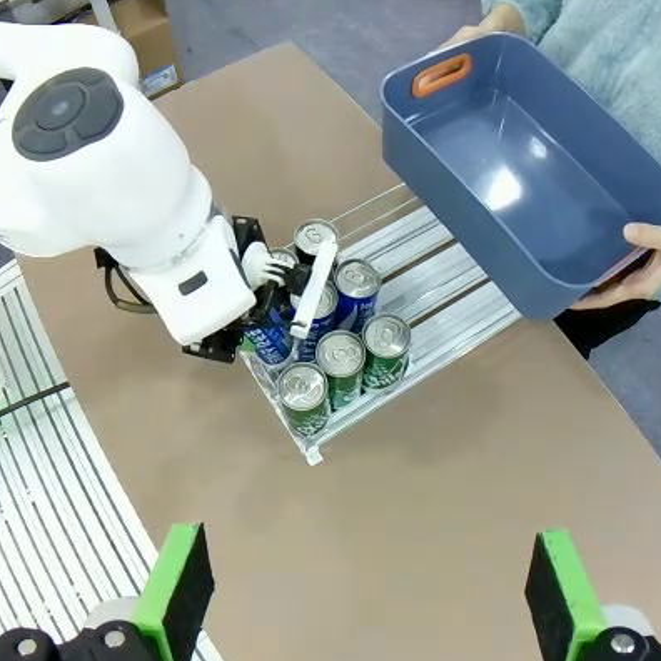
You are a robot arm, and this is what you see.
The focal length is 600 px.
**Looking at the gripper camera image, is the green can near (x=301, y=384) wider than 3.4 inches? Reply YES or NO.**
NO

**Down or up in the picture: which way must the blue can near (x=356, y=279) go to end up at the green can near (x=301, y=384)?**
down

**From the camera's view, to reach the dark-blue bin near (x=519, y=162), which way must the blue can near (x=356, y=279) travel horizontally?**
right

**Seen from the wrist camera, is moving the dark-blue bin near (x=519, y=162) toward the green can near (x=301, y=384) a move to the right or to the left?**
left

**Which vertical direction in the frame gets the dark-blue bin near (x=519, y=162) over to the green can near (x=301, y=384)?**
down

